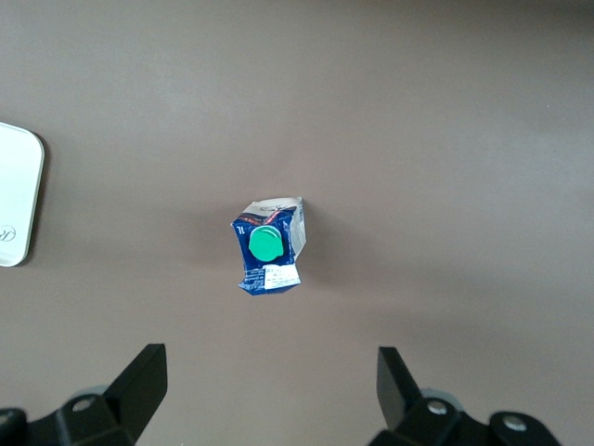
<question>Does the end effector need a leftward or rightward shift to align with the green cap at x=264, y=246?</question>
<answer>left</answer>
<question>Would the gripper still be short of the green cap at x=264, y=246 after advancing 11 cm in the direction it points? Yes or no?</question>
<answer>yes</answer>
